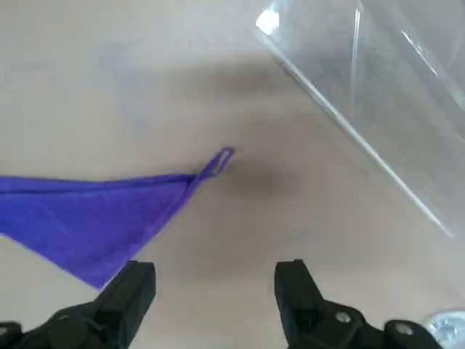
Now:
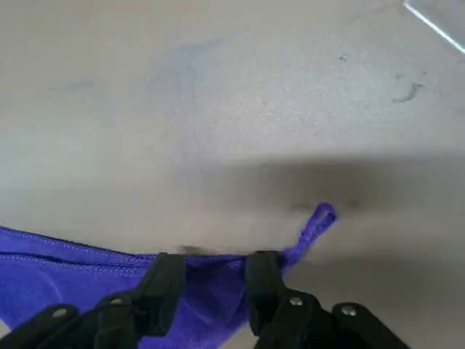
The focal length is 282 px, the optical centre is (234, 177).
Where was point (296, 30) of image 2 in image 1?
[191, 39]
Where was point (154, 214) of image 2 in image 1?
[112, 155]
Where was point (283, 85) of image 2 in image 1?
[186, 74]
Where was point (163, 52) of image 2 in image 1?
[101, 47]
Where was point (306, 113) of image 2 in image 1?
[201, 91]
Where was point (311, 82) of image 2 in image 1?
[202, 72]
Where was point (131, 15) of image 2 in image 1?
[71, 16]
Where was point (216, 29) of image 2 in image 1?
[139, 33]
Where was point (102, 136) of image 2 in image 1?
[64, 105]
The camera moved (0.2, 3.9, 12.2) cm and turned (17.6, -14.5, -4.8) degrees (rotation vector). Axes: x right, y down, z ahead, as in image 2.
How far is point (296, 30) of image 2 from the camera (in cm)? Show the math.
Match in image 1: (191, 39)
Lens distortion: small
Without the rotation = (191, 39) rotated by (-17.6, 14.5, 4.8) degrees = (271, 135)
Disparity in y = 135 − 30 = 105 px
Pixels from centre = 135 − 177 = -42 px
Depth = (focal length × move down − pixels from centre × move ahead) / disparity = (282 × 3.9 − (-42) × 12.2) / 105 = (1099.8 − (-512.4)) / 105 = 1612.2 / 105 = 15.4 cm
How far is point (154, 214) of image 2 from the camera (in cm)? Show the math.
Match in image 1: (112, 155)
Lens distortion: small
Without the rotation = (112, 155) rotated by (-17.6, 14.5, 4.8) degrees = (187, 235)
Disparity in x = 187 − 154 = 33 px
Pixels from centre = 187 − 234 = -47 px
Depth = (focal length × move right − pixels from centre × move ahead) / disparity = (282 × 0.2 − (-47) × 12.2) / 33 = (56.4 − (-573.4)) / 33 = 629.8 / 33 = 19.1 cm
